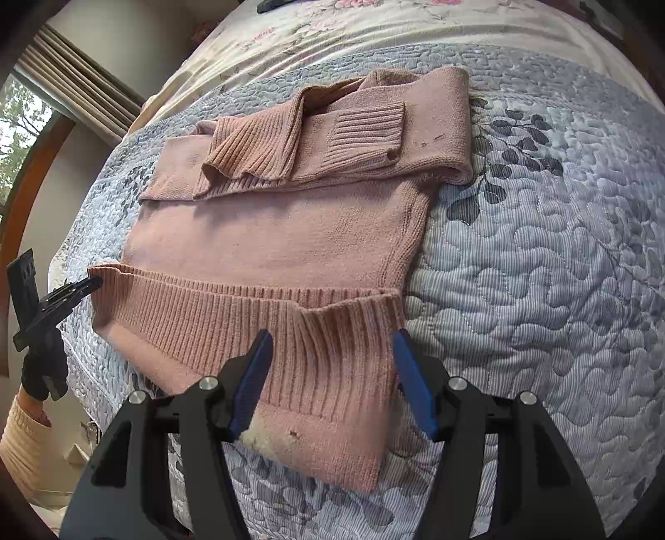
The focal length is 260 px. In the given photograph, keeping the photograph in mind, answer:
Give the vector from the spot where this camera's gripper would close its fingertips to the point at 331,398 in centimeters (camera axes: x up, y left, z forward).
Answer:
(-4.0, 0.2, 1.3)

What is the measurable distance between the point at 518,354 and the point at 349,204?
16.8 cm

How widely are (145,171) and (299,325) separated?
0.540m

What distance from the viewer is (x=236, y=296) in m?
0.197

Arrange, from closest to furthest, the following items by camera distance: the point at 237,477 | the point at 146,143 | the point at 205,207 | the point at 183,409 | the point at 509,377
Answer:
the point at 183,409 < the point at 509,377 < the point at 237,477 < the point at 205,207 < the point at 146,143

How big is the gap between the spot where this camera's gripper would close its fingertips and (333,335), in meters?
0.021

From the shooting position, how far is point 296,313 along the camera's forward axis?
16.1 centimetres

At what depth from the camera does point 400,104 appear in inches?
7.84

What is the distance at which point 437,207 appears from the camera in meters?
0.174

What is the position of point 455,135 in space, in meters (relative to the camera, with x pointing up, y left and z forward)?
(0.111, -0.098, 0.167)

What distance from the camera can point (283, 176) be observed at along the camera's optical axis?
22.5cm

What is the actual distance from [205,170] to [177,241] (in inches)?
3.95

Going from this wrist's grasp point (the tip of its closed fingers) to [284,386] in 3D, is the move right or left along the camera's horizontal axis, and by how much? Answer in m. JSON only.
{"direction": "left", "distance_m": 0.034}

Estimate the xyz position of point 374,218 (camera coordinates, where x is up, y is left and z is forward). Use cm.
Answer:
(4.1, -3.1, 18.6)

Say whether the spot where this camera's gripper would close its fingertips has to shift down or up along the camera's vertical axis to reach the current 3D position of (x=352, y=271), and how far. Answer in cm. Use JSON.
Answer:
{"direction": "up", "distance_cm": 3.7}

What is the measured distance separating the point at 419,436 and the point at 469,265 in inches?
4.43

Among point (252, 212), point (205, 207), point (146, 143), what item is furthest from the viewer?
point (146, 143)

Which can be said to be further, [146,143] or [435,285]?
[146,143]

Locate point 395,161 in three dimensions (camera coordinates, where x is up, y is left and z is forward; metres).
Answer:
(0.088, -0.050, 0.186)

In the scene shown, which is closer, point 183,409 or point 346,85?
point 183,409

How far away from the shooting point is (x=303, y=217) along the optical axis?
222mm

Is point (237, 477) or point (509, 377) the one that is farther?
point (237, 477)

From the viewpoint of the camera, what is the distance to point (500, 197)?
0.153 meters

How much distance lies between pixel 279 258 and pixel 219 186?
0.470ft

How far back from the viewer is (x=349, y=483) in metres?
0.114

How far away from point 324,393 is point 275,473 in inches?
3.78

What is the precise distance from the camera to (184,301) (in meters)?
0.221
